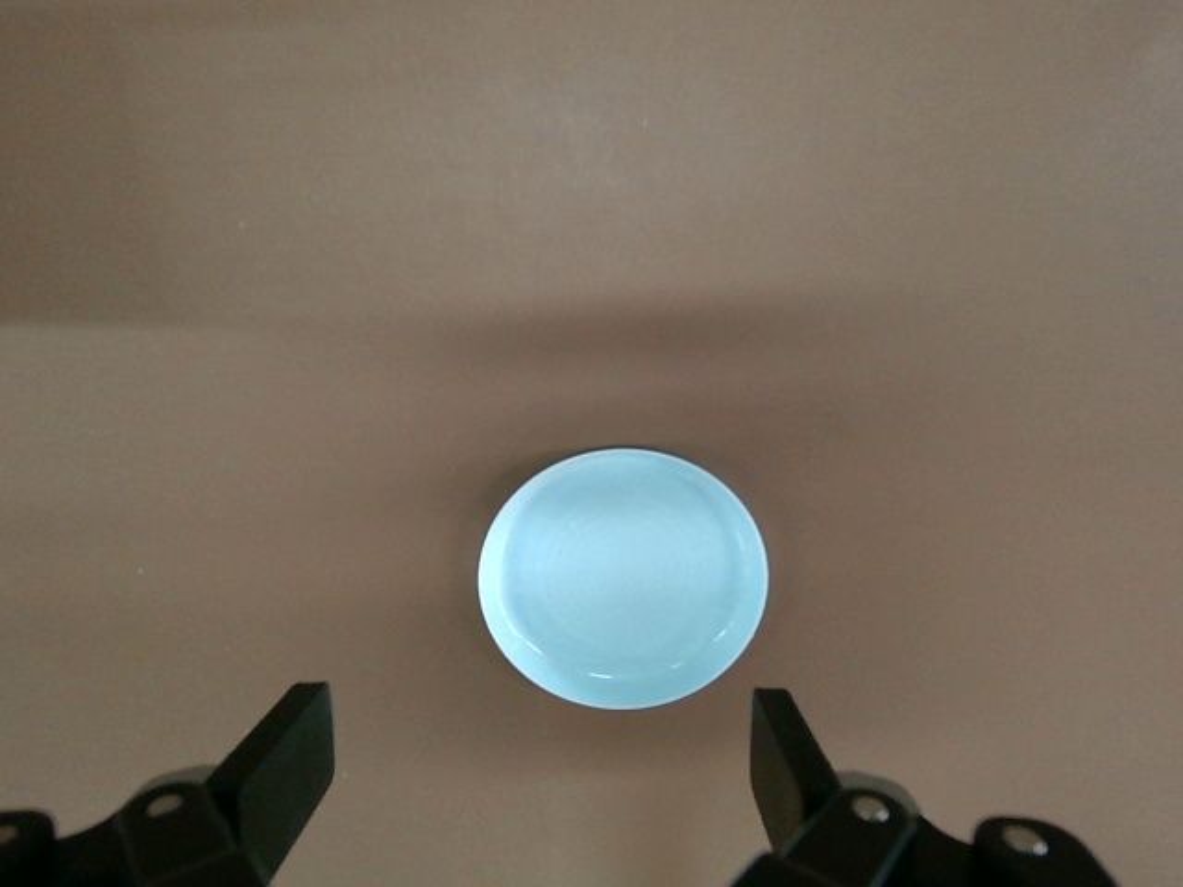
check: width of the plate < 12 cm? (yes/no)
no

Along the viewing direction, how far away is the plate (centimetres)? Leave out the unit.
47.3

